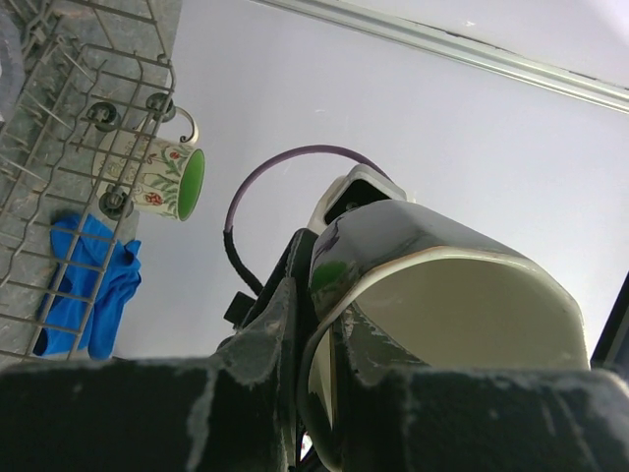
Find the distance between the point at column 257, row 204 and the point at column 241, row 131. I need it in meters. -> About 0.132 m.
Is the point at column 221, row 427 or is the point at column 241, row 131 the farther one from the camera? -> The point at column 241, row 131.
distance camera the point at column 185, row 299
I need it in meters. -> About 0.730 m.
What's the straight distance from the point at column 221, row 427 over to the point at column 609, row 36? I need it in meters. -> About 0.698 m.
Give the depth of the point at column 354, row 75 relative to the camera. I need it in meters. -> About 0.671 m.
Distance of the point at column 610, row 439 from the lens? I need it in meters. -> About 0.030 m.
How far do you reckon the point at column 610, row 439 is from the point at column 354, row 75? I need it in meters. -> About 0.707 m.
